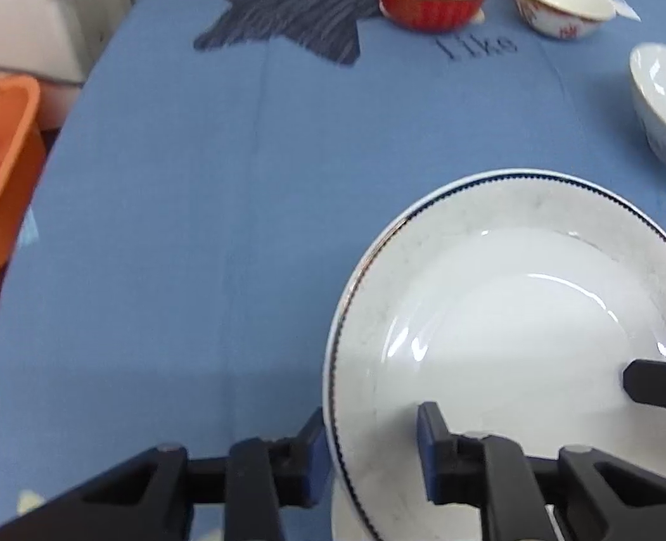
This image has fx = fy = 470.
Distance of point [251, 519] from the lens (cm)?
around 7 cm
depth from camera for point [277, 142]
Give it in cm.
around 31 cm
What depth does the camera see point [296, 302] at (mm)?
around 253 mm
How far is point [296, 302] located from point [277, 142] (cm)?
around 12 cm
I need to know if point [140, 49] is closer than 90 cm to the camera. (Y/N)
Y
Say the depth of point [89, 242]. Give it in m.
around 0.27 m
